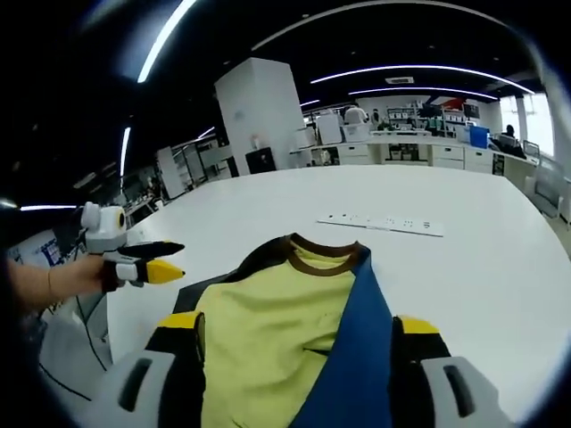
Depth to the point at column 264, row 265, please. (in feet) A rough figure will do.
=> 1 ft.
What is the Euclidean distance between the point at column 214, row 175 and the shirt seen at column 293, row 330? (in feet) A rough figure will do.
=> 22 ft.
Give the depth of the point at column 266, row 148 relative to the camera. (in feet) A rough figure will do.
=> 8 ft.
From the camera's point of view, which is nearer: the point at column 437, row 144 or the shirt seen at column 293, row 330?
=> The shirt seen at column 293, row 330.
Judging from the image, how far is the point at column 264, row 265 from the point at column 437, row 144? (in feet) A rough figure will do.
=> 7 ft.
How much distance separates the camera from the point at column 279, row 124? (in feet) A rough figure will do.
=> 8 ft.
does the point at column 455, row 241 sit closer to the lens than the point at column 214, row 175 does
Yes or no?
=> Yes.
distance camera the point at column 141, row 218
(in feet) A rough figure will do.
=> 13 ft.
